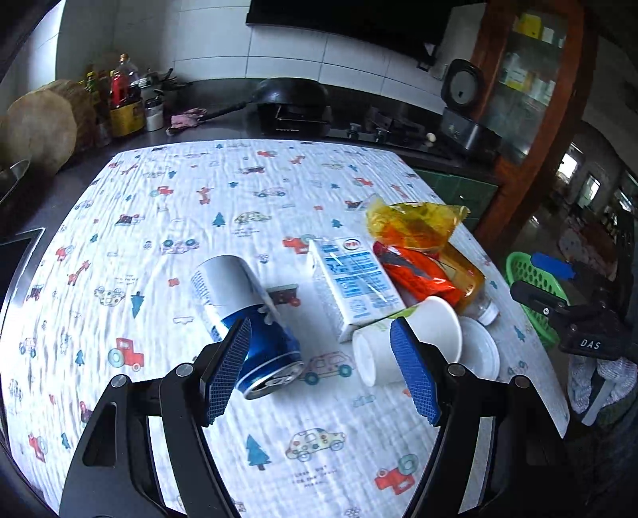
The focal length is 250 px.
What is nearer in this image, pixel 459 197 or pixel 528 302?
pixel 528 302

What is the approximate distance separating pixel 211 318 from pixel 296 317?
0.098 meters

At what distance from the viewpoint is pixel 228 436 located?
148 mm

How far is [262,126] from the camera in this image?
25.77 inches

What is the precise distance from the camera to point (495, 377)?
214 mm

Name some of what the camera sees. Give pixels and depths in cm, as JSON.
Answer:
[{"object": "white cup", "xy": [436, 329], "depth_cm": 18.2}, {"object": "milk carton", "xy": [351, 283], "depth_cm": 23.2}, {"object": "blue can", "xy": [271, 342], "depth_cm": 15.7}]

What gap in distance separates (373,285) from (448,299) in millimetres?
77

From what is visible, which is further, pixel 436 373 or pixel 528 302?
pixel 528 302

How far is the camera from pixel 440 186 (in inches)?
33.69

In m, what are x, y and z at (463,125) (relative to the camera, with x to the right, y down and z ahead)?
(0.651, -0.605, 0.869)

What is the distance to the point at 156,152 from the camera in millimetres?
447

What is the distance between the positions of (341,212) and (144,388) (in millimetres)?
354

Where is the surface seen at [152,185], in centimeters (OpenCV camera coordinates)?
(-30.3, -12.9, 35.5)

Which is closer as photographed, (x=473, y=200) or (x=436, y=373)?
(x=436, y=373)

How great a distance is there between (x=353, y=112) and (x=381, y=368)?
1160 millimetres

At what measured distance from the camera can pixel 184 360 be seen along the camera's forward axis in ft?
0.606

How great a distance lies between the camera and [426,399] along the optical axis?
0.229 ft

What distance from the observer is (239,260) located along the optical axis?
20.6 cm
